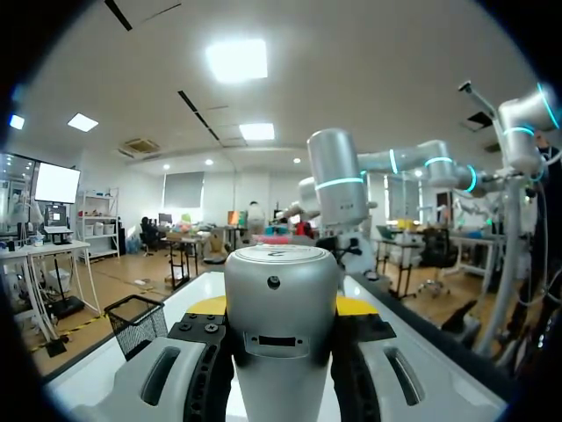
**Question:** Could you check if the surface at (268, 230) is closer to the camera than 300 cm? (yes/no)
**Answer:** yes

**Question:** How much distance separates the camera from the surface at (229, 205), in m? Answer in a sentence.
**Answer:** Looking through the camera, the surface at (229, 205) is about 4.826 m away.

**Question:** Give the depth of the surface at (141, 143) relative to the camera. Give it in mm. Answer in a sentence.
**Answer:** Relative to the camera, the surface at (141, 143) sits at a depth of 2906 mm.

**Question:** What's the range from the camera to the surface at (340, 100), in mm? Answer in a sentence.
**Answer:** The surface at (340, 100) has a depth from the camera of 2172 mm.

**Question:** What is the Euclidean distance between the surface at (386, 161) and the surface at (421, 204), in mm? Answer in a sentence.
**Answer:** The direct distance between the surface at (386, 161) and the surface at (421, 204) works out to 4920 mm.

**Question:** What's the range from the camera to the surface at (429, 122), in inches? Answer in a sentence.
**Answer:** The z-distance from the camera to the surface at (429, 122) is 84.9 in.

